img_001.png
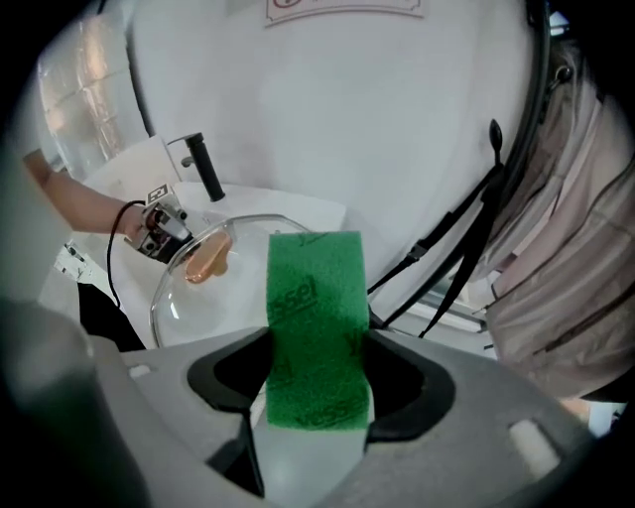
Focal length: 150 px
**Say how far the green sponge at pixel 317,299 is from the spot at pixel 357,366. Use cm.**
5.9cm

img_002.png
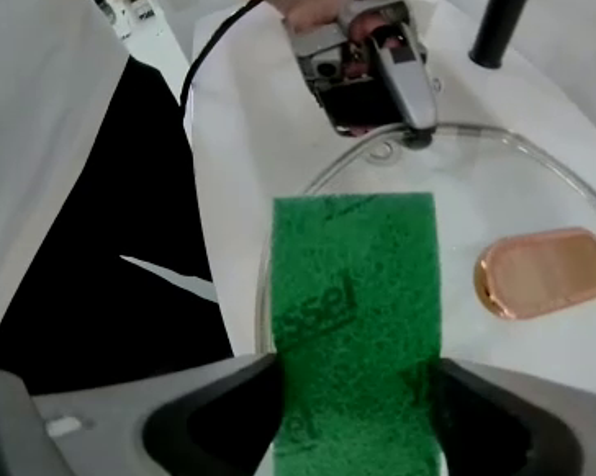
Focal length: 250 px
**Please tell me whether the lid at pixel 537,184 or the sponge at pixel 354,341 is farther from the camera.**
The lid

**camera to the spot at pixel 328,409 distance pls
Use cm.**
9.5cm

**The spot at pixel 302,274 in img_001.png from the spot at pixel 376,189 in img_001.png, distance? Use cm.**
23.9cm

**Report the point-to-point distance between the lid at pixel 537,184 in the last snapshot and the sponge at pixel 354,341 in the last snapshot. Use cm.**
20.5cm

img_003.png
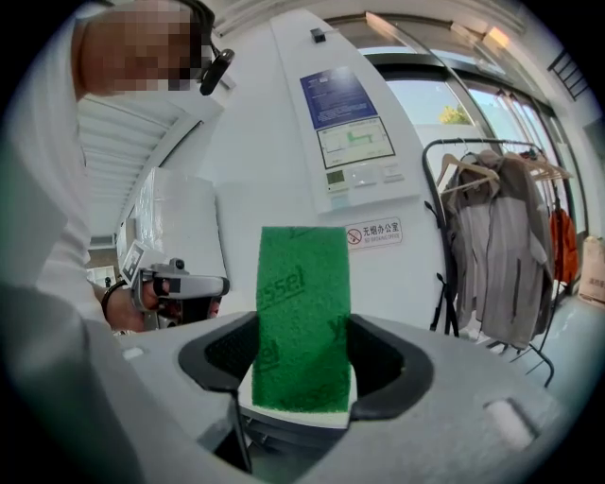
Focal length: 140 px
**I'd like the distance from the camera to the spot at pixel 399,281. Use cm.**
53.3cm

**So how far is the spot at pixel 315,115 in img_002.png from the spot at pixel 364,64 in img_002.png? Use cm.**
6.8cm

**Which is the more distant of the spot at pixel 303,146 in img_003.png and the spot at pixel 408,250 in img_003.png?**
The spot at pixel 303,146 in img_003.png

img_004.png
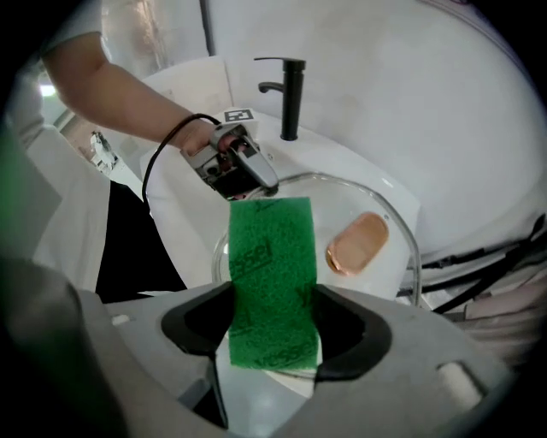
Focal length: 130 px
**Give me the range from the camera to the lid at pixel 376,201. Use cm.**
20.1cm

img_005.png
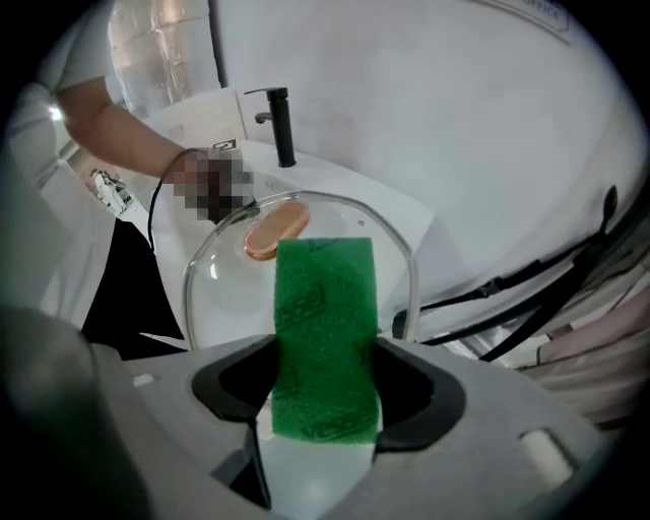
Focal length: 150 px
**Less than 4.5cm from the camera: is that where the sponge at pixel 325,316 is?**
No

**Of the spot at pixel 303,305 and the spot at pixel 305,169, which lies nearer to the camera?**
The spot at pixel 303,305

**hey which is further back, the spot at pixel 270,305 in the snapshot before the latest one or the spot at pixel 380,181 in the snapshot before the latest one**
The spot at pixel 380,181 in the snapshot before the latest one

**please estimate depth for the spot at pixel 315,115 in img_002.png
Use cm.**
22.4cm

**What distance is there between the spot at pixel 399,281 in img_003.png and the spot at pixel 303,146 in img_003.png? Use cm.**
75.6cm

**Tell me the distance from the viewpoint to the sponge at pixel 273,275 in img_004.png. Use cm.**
9.7cm

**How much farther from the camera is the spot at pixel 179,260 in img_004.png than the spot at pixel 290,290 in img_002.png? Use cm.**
6.5cm

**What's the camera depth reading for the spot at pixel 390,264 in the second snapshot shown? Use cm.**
9.5cm

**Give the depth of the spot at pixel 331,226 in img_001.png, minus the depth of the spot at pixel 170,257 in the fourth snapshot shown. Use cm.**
11.3cm

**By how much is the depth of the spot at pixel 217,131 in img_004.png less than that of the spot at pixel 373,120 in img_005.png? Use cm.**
4.0cm

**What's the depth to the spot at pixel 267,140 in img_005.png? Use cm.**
42.4cm

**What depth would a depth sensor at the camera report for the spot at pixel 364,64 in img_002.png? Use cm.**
19.5cm

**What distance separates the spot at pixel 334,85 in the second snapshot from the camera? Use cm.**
21.7cm

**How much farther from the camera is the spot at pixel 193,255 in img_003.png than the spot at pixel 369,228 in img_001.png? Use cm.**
28.5cm

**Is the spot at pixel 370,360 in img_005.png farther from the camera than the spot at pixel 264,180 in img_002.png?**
No

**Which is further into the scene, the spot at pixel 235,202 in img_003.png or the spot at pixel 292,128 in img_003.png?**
The spot at pixel 235,202 in img_003.png

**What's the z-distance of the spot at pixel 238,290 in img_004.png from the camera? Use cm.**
9.5cm

